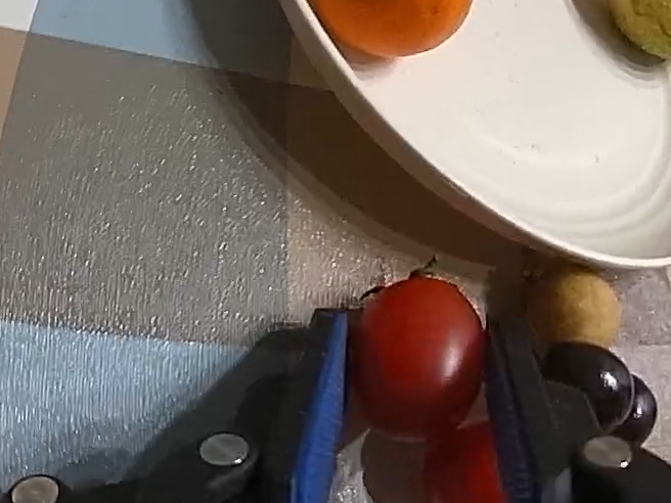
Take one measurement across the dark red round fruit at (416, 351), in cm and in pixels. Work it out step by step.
Physical size ≈ 3.1 cm
Edge pixels: (416, 276), (416, 436)
Size in pixels = 436 - 276 = 160 px
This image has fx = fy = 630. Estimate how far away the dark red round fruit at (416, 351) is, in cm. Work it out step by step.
Distance from the camera = focal length × physical size / size in pixels = 630 × 3.1 / 160 = 12.2 cm
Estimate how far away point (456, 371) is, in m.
0.11
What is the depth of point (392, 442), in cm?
12.9
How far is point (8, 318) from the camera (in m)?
0.10
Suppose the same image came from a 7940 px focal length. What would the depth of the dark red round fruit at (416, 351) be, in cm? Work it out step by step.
Distance from the camera = focal length × physical size / size in pixels = 7940 × 3.1 / 160 = 153.8 cm
